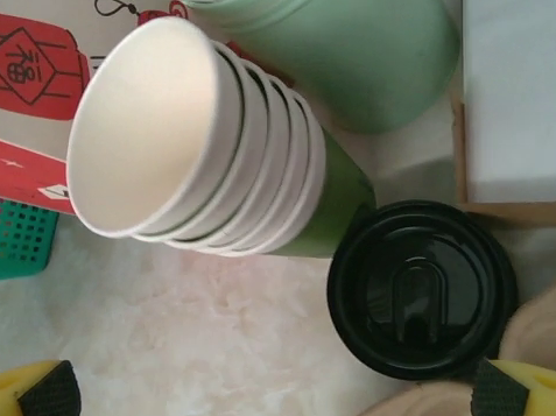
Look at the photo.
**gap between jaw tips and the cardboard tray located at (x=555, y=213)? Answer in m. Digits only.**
0.177

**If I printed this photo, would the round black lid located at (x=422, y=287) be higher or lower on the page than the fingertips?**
higher

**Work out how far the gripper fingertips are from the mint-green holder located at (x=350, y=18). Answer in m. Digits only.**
0.172

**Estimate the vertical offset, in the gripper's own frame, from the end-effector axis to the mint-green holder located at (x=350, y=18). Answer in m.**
0.061 up

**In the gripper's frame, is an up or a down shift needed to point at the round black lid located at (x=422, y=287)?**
down

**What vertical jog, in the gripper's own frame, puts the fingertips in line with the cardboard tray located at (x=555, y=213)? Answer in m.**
0.021 down

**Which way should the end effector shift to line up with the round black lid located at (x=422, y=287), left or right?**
right

